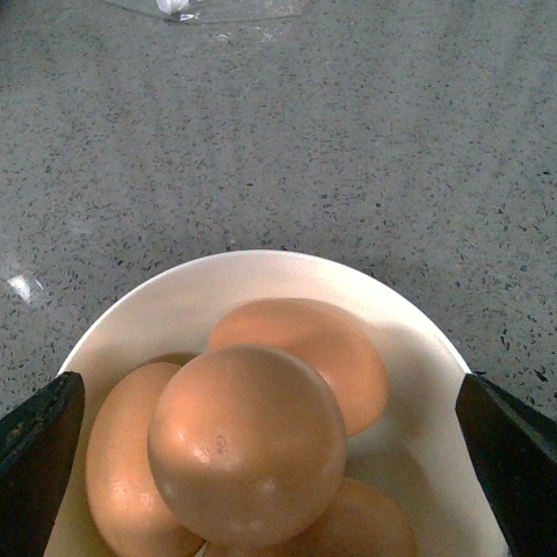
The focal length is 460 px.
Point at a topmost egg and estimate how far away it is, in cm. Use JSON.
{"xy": [248, 458], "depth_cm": 8.2}
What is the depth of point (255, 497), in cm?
8.3
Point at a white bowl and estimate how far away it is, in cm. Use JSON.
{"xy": [410, 337], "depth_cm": 12.6}
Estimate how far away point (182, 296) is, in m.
0.141
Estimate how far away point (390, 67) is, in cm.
25.7
